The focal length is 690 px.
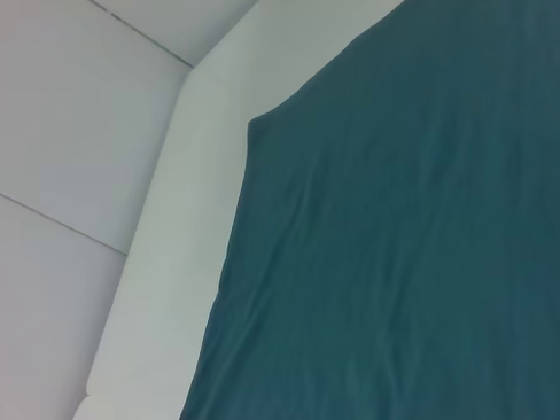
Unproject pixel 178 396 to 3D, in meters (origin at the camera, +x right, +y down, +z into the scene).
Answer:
(-0.099, 0.182, 0.675)

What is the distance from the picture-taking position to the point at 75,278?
99.5cm

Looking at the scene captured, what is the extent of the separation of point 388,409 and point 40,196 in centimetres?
73.3

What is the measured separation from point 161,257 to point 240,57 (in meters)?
0.33

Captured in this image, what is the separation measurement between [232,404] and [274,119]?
1.125ft

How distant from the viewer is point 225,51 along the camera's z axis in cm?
112.8

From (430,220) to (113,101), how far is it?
791 millimetres

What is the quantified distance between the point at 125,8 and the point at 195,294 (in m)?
0.62

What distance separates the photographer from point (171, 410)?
0.67m

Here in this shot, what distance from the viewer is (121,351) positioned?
86.8cm

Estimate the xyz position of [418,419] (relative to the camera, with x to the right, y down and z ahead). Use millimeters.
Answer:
(79, 120, 401)

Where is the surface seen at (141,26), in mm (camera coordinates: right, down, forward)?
(-237, -314, 1200)

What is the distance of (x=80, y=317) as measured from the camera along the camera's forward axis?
3.196 feet

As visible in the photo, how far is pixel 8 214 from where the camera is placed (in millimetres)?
975

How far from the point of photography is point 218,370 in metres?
0.63

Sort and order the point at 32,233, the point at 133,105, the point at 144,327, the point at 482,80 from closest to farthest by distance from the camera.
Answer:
the point at 482,80, the point at 144,327, the point at 32,233, the point at 133,105

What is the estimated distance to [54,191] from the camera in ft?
3.37

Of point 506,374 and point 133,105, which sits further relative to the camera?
point 133,105

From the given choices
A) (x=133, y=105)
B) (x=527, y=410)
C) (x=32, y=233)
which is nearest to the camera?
(x=527, y=410)

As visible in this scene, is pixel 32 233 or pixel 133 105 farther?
pixel 133 105

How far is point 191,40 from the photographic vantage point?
120.9 centimetres

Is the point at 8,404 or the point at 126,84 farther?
the point at 126,84

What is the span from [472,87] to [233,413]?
319 mm
